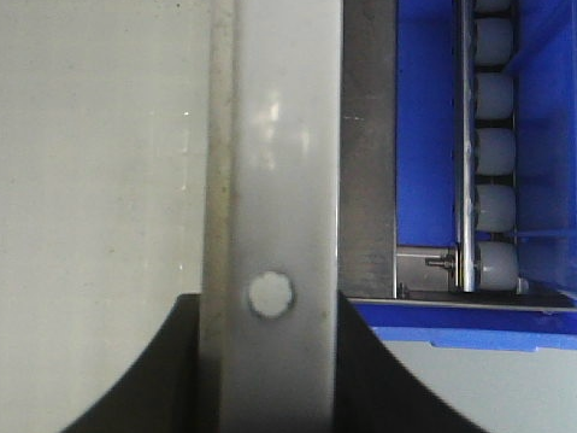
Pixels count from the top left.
Question: Going by depth from the camera, is the point at 343,9 the nearer one relative to the point at 343,376? True or false?
Answer: False

Question: Can you tell me whether the point at 513,144 or the point at 333,62 is closer to the camera?
Answer: point at 333,62

Question: the camera and the point at 177,60 less than 43cm apart? True or false?
Answer: True

Question: Check: the point at 533,211 nearer than 24cm to camera? True or false?
Answer: False

Question: how far away is the point at 170,54 from the camera in this shot
I need it in centimeters.
Answer: 28.9

Question: how far apart the point at 177,60 and the point at 343,376
I need it in centimeters.
Answer: 23.6

Question: What's the 3D distance the point at 333,62 to the point at 513,144? I need it in centimeters.
Answer: 30.4

